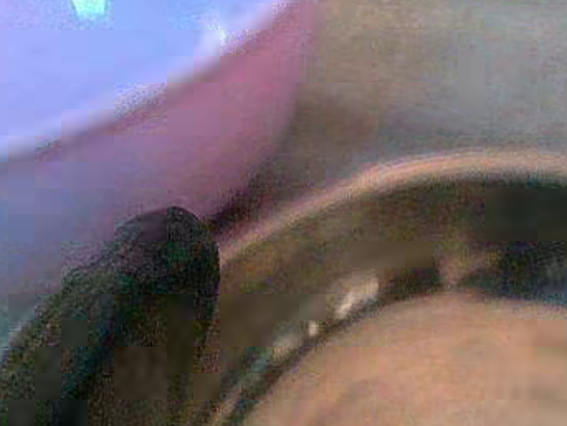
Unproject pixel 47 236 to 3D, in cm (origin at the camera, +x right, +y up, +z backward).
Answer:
(-3.8, -0.4, -11.5)

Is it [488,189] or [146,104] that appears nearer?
[146,104]

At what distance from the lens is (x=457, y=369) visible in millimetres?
124

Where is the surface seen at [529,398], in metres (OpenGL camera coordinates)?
(0.045, -0.034, -0.118)

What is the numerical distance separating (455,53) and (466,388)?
0.120 m

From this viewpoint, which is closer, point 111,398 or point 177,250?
point 111,398

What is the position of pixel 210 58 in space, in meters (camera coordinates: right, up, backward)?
(-0.011, 0.023, -0.104)

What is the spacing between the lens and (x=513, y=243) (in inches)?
5.04

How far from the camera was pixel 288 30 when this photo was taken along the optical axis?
0.120 metres

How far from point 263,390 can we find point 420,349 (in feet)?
0.102

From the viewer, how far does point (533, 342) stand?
12.2cm

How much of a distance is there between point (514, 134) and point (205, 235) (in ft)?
0.357

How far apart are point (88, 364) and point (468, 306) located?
0.084 m

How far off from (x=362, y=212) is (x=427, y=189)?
1.4 cm

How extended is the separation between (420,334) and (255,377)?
0.033 m

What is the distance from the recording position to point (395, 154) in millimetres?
178

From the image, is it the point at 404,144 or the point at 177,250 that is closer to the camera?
the point at 177,250

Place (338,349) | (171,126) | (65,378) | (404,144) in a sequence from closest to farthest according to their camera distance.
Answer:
(65,378) < (171,126) < (338,349) < (404,144)

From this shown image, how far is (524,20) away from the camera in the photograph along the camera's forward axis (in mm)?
212

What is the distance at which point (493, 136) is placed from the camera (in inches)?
6.91

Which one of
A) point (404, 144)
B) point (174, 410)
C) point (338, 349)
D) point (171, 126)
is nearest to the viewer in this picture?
point (174, 410)

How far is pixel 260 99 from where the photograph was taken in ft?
0.401

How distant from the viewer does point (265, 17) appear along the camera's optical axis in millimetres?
110
